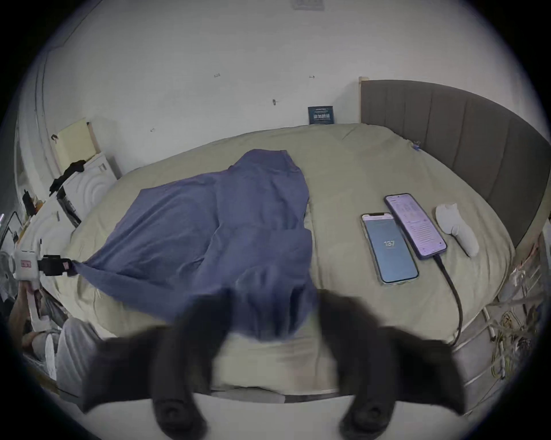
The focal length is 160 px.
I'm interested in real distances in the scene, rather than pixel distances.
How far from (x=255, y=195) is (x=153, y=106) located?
128.7 cm

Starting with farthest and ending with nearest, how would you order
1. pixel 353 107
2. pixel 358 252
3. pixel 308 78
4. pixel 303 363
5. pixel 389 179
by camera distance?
pixel 353 107 > pixel 308 78 > pixel 389 179 > pixel 358 252 > pixel 303 363

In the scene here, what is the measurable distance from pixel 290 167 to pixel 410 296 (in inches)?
15.46

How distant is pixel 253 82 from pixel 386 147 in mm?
900

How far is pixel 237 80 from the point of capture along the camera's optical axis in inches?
30.73

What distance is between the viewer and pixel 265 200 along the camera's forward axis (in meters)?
0.34

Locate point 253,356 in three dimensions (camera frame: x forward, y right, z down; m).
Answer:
(0.148, -0.026, 0.162)

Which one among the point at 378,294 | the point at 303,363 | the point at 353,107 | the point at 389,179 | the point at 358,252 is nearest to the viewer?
the point at 303,363

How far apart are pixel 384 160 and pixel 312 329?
0.48 metres

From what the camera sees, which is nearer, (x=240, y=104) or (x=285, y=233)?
(x=285, y=233)

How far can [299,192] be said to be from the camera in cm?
34.3

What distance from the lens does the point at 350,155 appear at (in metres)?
0.45

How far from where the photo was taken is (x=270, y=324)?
0.15 metres

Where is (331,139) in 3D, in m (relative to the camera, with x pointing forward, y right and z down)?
(0.596, 0.230, -0.335)

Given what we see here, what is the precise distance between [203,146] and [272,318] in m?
1.10

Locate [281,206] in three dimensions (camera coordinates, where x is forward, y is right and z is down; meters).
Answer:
(0.316, 0.011, -0.026)

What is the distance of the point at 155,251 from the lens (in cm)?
27.7

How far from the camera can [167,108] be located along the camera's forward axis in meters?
0.84

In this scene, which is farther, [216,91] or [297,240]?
[216,91]

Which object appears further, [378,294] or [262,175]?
[262,175]

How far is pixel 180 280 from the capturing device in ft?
0.74

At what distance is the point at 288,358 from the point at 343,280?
0.12 meters

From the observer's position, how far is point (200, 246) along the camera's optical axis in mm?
277
